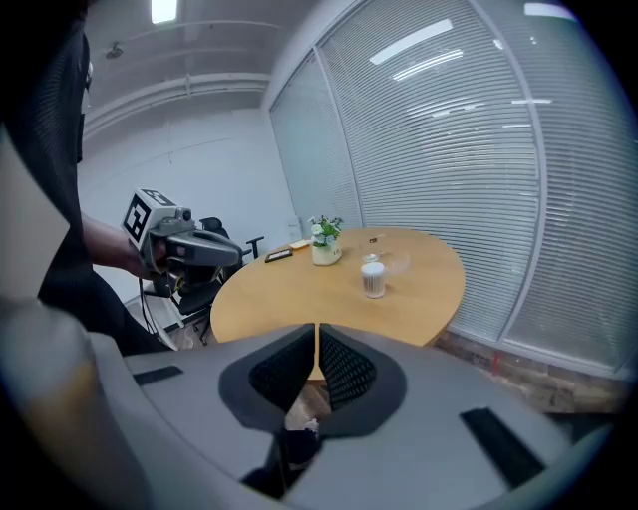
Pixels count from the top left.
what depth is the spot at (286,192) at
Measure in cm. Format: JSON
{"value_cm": 190.9}

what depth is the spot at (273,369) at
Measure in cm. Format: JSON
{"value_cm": 6.1}

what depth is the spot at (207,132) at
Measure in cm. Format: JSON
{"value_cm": 135.7}

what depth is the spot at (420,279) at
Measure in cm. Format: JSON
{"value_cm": 36.2}

